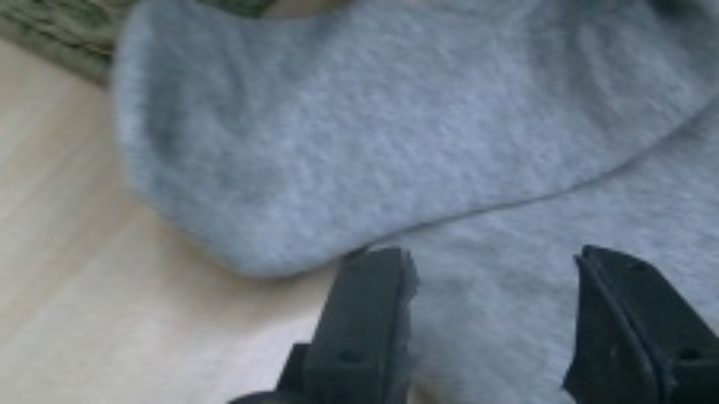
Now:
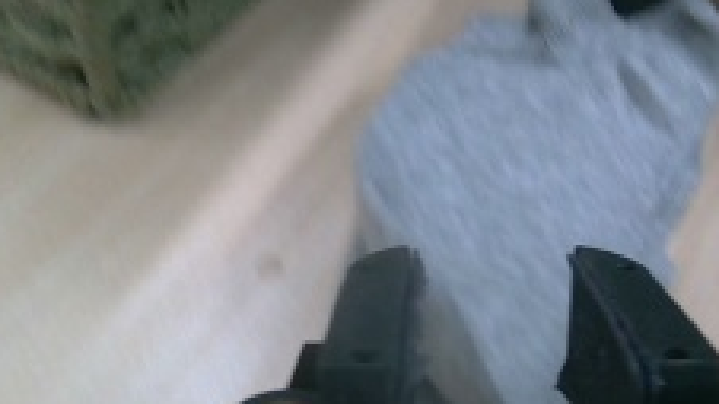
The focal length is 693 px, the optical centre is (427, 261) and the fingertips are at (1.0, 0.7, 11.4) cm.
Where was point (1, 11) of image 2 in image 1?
[46, 3]
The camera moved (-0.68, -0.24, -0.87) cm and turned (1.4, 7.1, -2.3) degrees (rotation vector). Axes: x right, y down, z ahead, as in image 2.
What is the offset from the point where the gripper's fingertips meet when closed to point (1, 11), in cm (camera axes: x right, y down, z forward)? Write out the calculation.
Match in image 1: (46, 3)
Lens distortion: small
Without the rotation = (46, 3) rotated by (-1.4, -7.1, 2.3) degrees = (-59, -16)
Parallax in x = -59 - 1 = -60 px
Pixels from centre = -59 - 427 = -486 px
Depth = (focal length · move right - pixels from centre · move ahead) / parallax = (693 · (-0.68) - (-486) · (-0.87)) / (-60) = (-471.24 - 422.82) / (-60) = -894.06 / (-60) = 14.9 cm
Right of the camera = (x - centre x) · depth / focal length = (1 - 427) · 14.9 / 693 = -9.2 cm
Down from the camera = (y - centre y) · depth / focal length = (11 - 261) · 14.9 / 693 = -5.4 cm
From the fingertips = (right, down, depth) - fingertips = (-9.2, -5.4, 14.9) - (1.0, 0.7, 11.4) = (-10.2, -6.1, 3.5) cm
Between the fingers? no
